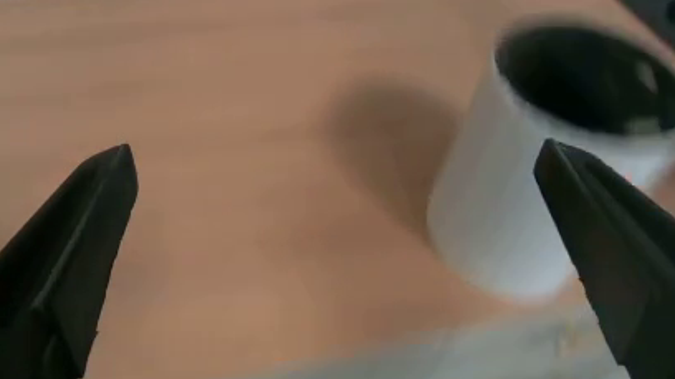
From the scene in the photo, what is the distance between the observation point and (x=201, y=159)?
557mm

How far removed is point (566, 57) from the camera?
0.419 meters

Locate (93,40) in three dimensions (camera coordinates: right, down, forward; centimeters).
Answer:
(-31.1, -19.0, 65.5)

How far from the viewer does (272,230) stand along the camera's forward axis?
0.515 metres

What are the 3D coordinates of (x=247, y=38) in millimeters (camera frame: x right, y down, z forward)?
(-119, -198, 691)

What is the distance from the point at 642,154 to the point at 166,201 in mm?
403

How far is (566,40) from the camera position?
0.423m

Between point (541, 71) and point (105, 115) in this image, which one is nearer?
point (541, 71)

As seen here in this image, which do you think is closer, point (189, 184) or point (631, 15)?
point (189, 184)

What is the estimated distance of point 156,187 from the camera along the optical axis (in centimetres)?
52.7

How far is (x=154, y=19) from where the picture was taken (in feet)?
2.281

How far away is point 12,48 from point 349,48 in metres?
0.426

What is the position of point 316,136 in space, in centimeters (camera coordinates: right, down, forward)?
(-2.4, -6.0, 60.0)

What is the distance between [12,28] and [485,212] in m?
0.620

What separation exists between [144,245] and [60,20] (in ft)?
1.246

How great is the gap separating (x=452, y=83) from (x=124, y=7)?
45.0cm

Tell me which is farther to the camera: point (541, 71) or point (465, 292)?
point (465, 292)

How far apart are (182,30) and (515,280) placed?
506 mm

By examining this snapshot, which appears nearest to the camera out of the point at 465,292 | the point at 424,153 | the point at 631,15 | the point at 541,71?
the point at 541,71

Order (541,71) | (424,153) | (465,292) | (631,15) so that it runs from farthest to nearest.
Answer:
(631,15) > (424,153) > (465,292) > (541,71)

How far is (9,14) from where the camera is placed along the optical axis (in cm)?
66.9

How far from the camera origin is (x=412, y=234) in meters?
0.534

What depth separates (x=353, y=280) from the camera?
1.617ft
